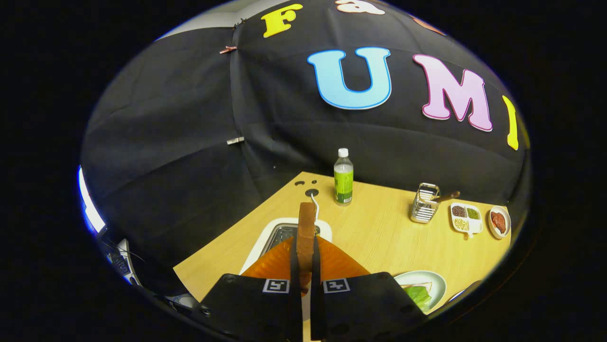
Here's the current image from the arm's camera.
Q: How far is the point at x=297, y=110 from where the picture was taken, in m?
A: 0.624m
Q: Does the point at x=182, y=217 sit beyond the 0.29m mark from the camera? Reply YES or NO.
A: YES
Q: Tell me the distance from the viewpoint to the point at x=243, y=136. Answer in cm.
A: 81.2cm
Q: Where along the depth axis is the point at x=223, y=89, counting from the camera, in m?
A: 0.662m
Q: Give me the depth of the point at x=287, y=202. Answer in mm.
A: 543mm
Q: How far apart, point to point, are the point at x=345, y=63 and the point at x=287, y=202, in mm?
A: 635mm
